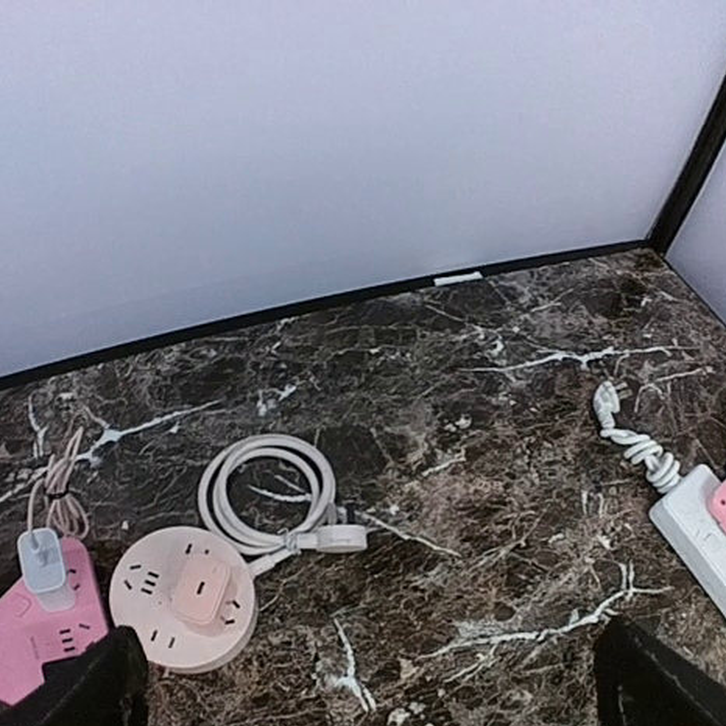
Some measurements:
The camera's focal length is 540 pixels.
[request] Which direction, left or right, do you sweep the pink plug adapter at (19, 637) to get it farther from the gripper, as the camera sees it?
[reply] left
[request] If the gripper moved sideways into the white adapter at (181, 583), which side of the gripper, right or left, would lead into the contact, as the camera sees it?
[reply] left
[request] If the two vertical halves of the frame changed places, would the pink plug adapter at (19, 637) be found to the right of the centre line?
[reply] yes
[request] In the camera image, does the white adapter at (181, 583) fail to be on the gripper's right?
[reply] yes
